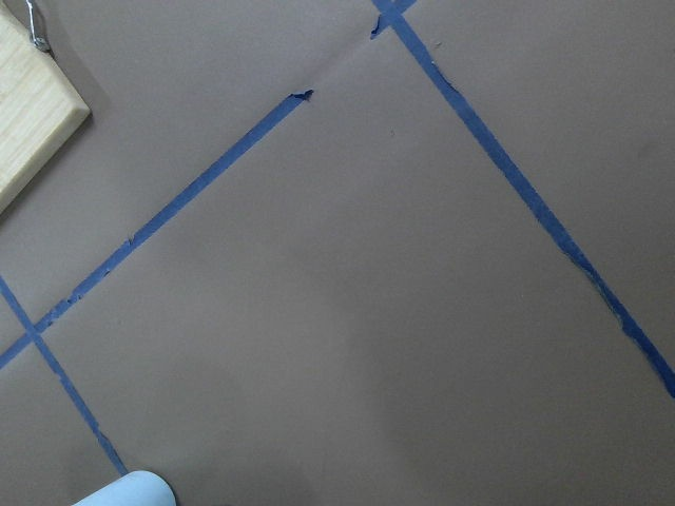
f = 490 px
camera-to-point at (25,193) distance: 41.4cm.
camera range to the point at (552,363): 32.0cm.
spatial distance the point at (346,239) to the point at (508,361): 13.7cm.
direct distance the point at (25,193)–the point at (464,436): 40.3cm.
